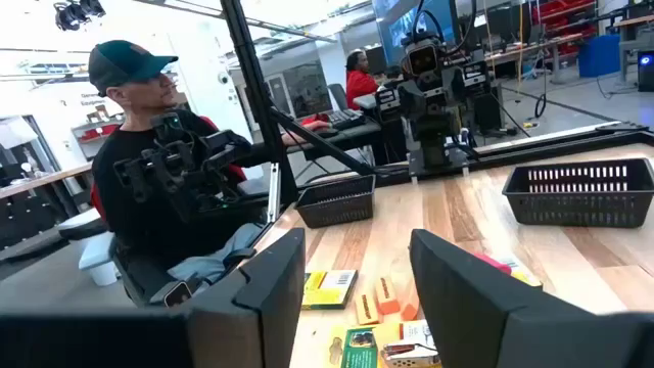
approach-axis distance from the fingertips to the orange eraser at (384, 290) ... 0.241 m
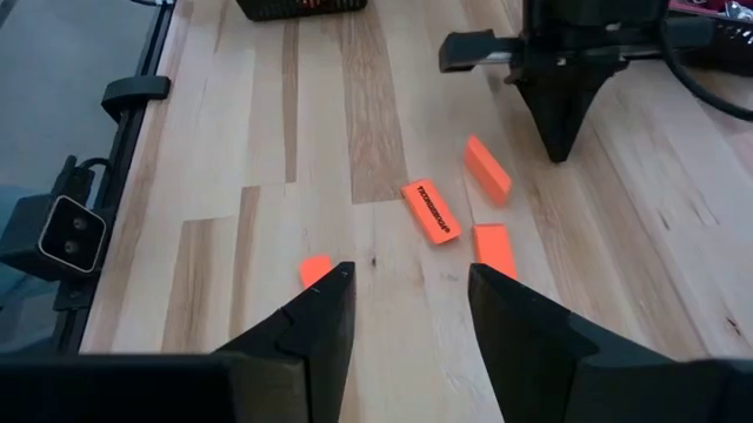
approach-axis distance from the fingertips to the orange eraser at (427, 205) ... 0.168 m
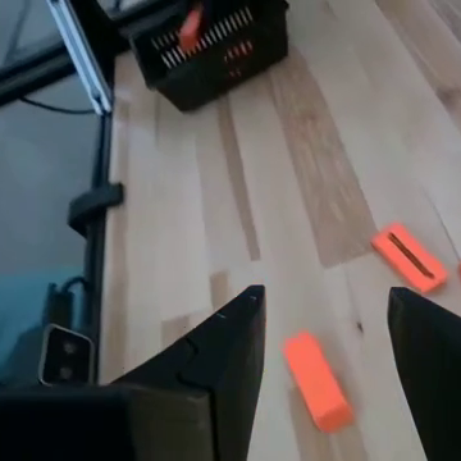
approach-axis distance from the fingertips to the orange eraser at (332, 414) ... 0.092 m
